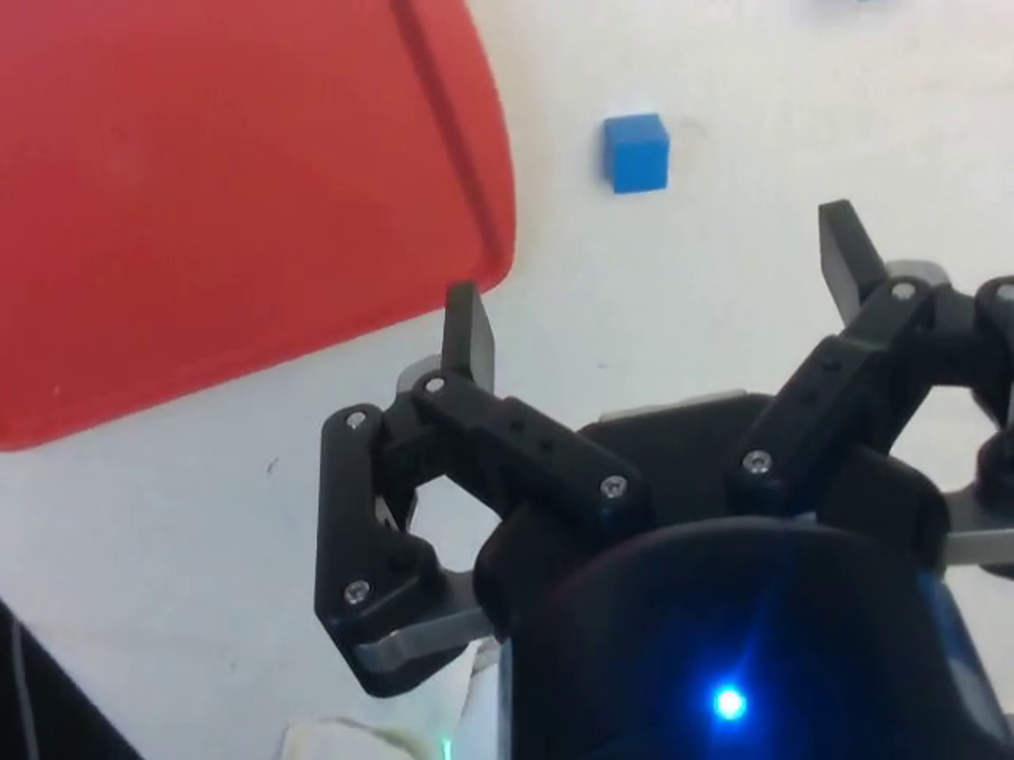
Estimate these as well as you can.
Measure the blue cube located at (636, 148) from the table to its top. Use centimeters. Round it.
3 cm
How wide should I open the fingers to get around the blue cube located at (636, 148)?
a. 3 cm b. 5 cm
a
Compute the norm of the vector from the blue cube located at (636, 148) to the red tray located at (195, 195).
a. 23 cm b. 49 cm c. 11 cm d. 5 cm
a
